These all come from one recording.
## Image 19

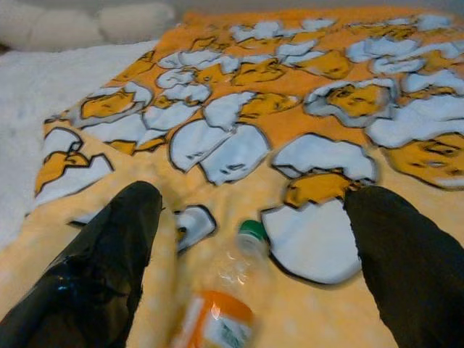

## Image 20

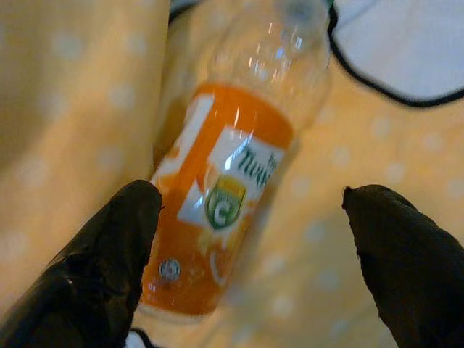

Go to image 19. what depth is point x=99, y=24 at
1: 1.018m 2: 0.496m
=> 1
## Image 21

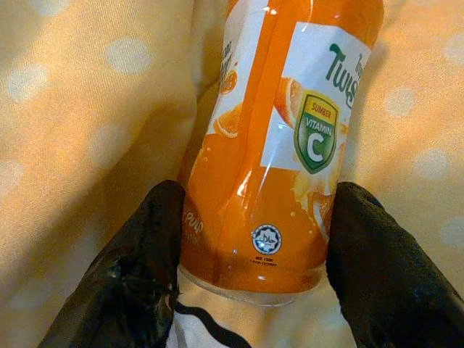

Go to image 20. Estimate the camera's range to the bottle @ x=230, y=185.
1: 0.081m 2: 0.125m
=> 2
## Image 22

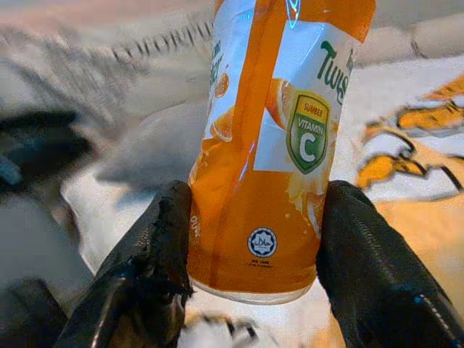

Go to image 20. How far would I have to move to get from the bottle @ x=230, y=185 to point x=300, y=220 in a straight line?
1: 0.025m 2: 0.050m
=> 2
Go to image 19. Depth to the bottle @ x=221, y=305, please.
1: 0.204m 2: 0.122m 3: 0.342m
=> 1
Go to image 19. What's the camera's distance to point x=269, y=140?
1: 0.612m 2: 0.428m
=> 2
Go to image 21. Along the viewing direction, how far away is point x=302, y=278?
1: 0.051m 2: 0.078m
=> 2
